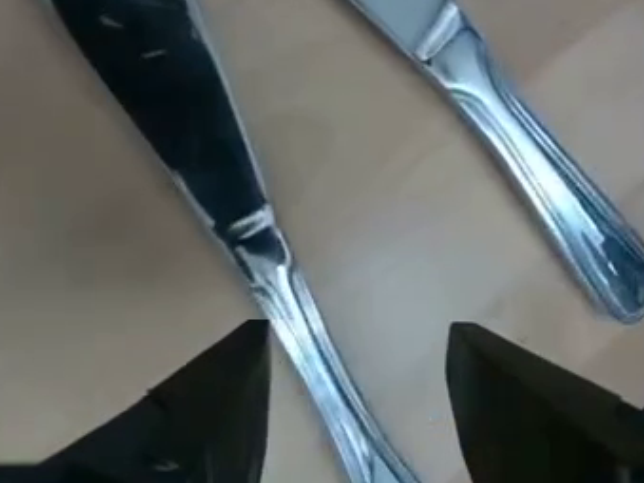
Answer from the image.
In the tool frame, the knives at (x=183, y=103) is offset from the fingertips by 1.1 in left, 1.6 in up and 0.4 in forward.
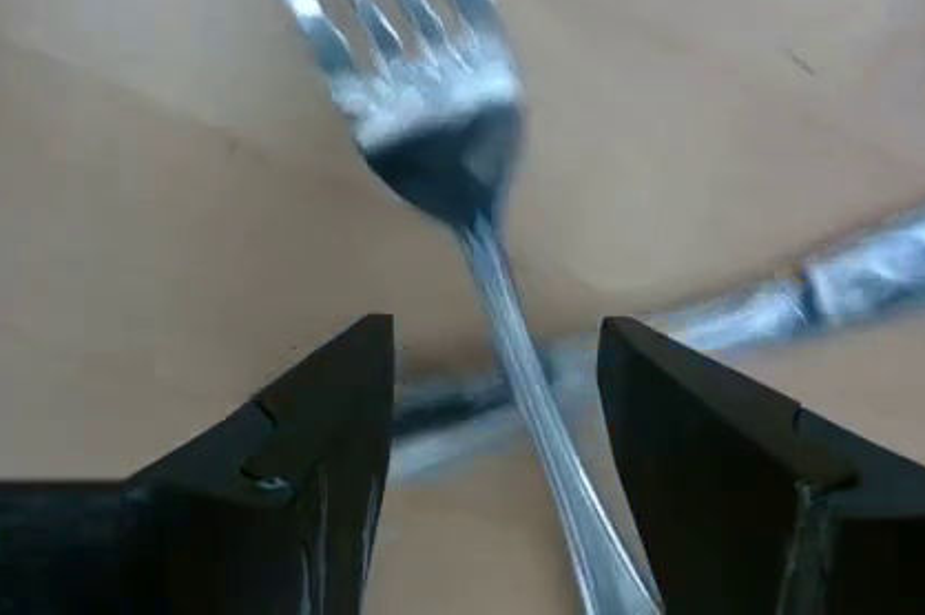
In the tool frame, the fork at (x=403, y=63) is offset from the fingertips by 0.4 in left, 1.5 in up and 1.2 in forward.
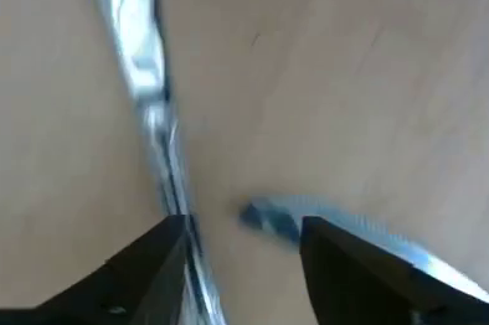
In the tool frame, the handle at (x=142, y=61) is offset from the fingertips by 1.1 in left, 1.7 in up and 1.4 in forward.
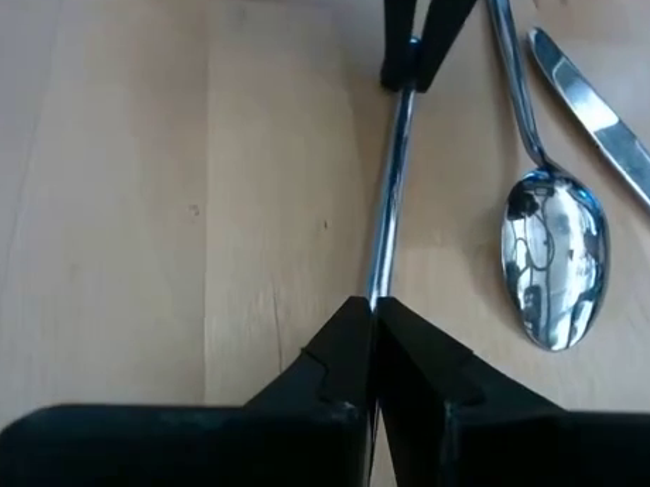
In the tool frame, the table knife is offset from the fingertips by 4.4 in right, 0.8 in up and 2.6 in forward.
